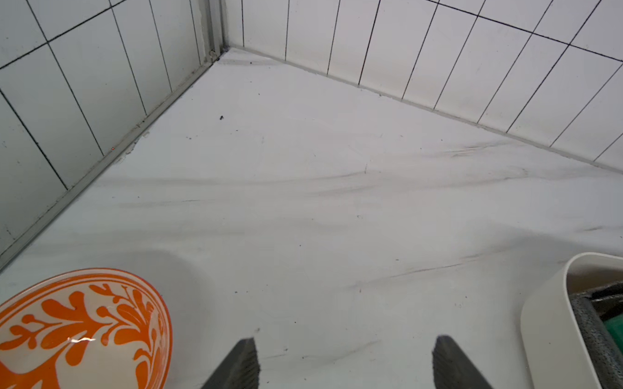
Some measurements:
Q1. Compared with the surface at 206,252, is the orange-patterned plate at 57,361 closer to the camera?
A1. Yes.

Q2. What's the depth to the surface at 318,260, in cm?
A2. 30.1

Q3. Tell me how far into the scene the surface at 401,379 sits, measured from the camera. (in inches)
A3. 9.9

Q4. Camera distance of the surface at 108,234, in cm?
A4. 28.9

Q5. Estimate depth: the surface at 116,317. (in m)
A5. 0.231

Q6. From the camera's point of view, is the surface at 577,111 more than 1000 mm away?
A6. No.

